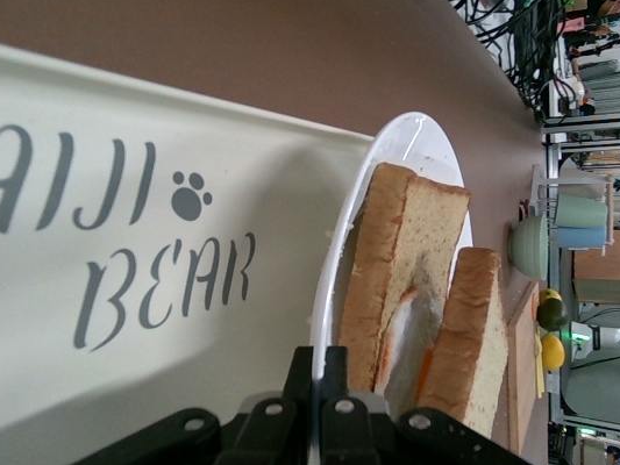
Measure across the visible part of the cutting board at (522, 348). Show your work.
Actual size ≈ 29.0 cm
Edge pixels: (521, 449), (523, 294)
Size in the image = √((523 − 521)² + (449 − 294)²) = 155 px
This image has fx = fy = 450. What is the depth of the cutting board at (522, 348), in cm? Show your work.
Distance = focal length × actual size / size in the image = 450 × 29.0 / 155 = 84.2 cm
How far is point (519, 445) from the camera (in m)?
0.805
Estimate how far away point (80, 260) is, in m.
0.139
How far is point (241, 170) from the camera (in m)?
0.206
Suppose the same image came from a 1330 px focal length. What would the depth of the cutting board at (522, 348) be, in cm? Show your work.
Distance = focal length × actual size / size in the image = 1330 × 29.0 / 155 = 248.8 cm
